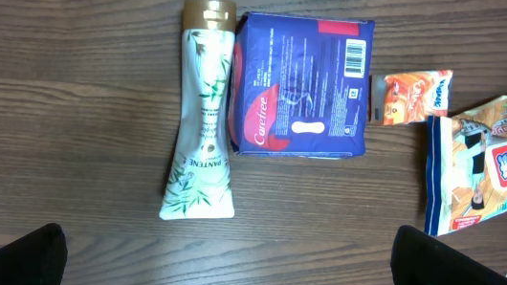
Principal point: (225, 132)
(1) In the camera frame (x right, y down, z forward), what are the coordinates of the snack packet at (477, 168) if the origin is placed at the point where the gripper's fingertips meet? Use mm.
Solution: (270, 4, 231)
(2) With axes x right, y down, z forward, give the vector in mm that goes from the camera to the blue pack.
Solution: (64, -37, 268)
